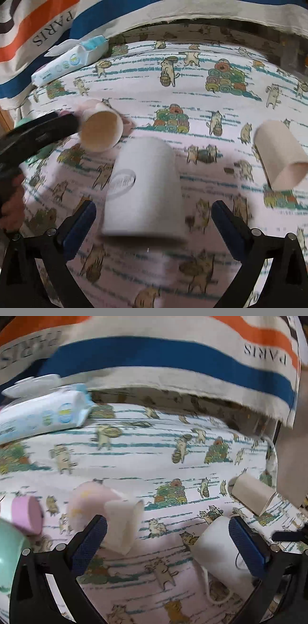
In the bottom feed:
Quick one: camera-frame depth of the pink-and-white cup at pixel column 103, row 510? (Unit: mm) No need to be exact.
157
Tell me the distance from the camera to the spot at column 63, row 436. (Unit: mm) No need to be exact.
171
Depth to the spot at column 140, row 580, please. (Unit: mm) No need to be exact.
150
